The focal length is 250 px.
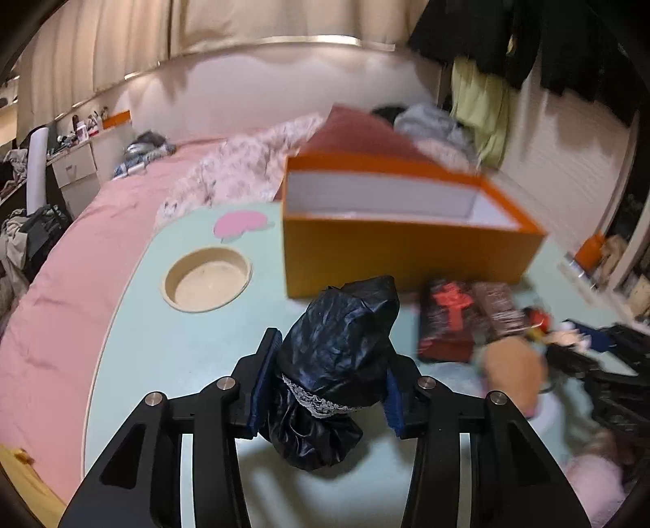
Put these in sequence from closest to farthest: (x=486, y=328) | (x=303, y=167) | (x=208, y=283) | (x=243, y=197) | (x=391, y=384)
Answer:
(x=391, y=384) → (x=486, y=328) → (x=208, y=283) → (x=303, y=167) → (x=243, y=197)

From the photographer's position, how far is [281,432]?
7.9 cm

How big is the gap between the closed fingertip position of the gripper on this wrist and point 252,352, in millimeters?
50

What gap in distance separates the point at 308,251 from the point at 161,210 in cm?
65.3

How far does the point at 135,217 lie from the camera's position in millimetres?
639

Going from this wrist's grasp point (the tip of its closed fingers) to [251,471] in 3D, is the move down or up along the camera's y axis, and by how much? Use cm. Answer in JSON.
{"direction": "down", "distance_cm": 6.6}

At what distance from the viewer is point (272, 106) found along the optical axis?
3.662 ft

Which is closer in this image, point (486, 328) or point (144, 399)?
point (144, 399)

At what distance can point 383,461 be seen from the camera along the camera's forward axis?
10.0 centimetres

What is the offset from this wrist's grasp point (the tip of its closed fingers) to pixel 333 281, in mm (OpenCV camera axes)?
(7, -29, 40)

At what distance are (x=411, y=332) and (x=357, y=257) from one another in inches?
2.56

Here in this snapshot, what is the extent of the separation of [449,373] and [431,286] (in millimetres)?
60

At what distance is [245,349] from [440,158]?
100.3 cm

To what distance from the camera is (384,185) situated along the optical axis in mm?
252

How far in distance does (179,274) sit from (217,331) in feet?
0.27

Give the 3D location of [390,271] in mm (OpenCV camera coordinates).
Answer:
(46, -1, 169)

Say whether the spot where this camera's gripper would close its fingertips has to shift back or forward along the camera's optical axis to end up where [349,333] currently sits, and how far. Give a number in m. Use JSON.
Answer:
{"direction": "back", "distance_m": 0.045}

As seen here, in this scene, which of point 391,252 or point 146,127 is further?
point 146,127

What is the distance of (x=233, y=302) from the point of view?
0.18 m

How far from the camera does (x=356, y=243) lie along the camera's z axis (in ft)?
0.49

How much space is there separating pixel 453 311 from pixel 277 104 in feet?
4.53

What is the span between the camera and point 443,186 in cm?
25.7

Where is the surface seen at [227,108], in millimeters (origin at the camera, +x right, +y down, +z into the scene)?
(-524, -897, 1079)

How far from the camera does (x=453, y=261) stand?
0.553 feet

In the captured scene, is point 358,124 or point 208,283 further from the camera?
point 358,124

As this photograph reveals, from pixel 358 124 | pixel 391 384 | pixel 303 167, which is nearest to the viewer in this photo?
pixel 391 384

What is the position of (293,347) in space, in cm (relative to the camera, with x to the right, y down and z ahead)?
(-1.1, 2.8, 9.1)
